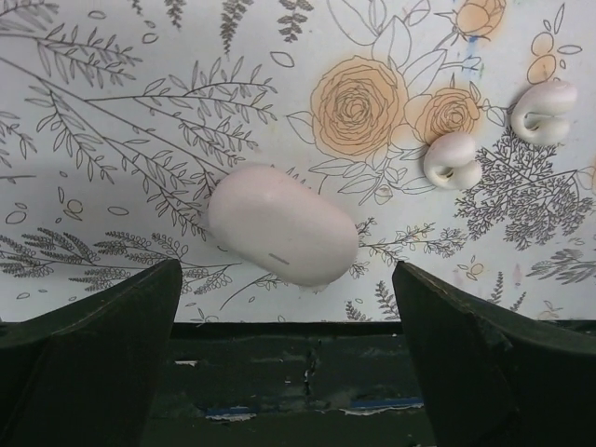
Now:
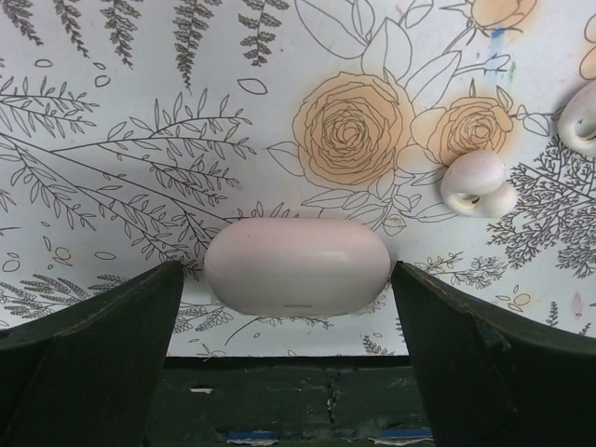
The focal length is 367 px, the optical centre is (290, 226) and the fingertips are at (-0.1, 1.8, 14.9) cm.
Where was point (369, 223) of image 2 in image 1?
[363, 192]
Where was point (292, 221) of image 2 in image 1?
[300, 184]
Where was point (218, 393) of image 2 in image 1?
[202, 365]
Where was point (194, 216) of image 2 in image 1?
[212, 175]
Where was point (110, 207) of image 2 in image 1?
[133, 160]
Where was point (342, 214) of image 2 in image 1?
[341, 182]
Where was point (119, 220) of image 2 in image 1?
[140, 174]
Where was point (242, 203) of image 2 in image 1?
[258, 165]
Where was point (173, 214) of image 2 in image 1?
[193, 172]
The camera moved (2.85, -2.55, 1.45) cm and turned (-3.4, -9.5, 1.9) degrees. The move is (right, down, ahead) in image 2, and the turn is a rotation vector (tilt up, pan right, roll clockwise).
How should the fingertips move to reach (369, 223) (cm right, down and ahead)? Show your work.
In image 1: (363, 192)
Lens distortion: small
Corrected for the turn = (363, 192) rotated by (3.4, 9.5, -1.9) degrees = (428, 164)
Shift in x = 428 - 369 = 59 px
Pixels from centre = 428 - 290 = 138 px
Depth = (focal length * move right - pixels from centre * move ahead) / shift = (367 * 2.85 - 138 * 1.45) / 59 = (1045.95 - 200.1) / 59 = 845.85 / 59 = 14.3 cm
Right of the camera = (x - centre x) * depth / focal length = (369 - 290) * 14.3 / 367 = 3.1 cm
Down from the camera = (y - centre y) * depth / focal length = (223 - 226) * 14.3 / 367 = -0.1 cm
Offset = (right, down, depth) - fingertips = (3.1, -0.1, 14.3) - (-0.1, 1.8, 14.9) = (3.2, -1.9, -0.6) cm
Would the fingertips close on that exact spot? maybe
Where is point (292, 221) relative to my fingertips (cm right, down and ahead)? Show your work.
In image 1: (300, 184)
Lens distortion: small
Corrected for the turn = (300, 184) rotated by (3.4, 9.5, -1.9) degrees = (360, 159)
Shift in x = 360 - 292 = 68 px
Pixels from centre = 360 - 290 = 70 px
Depth = (focal length * move right - pixels from centre * move ahead) / shift = (367 * 2.85 - 70 * 1.45) / 68 = (1045.95 - 101.5) / 68 = 944.45 / 68 = 13.9 cm
Right of the camera = (x - centre x) * depth / focal length = (292 - 290) * 13.9 / 367 = 0.1 cm
Down from the camera = (y - centre y) * depth / focal length = (221 - 226) * 13.9 / 367 = -0.2 cm
Offset = (right, down, depth) - fingertips = (0.1, -0.2, 13.9) - (-0.1, 1.8, 14.9) = (0.2, -2.0, -1.0) cm
Would the fingertips close on that exact spot? no
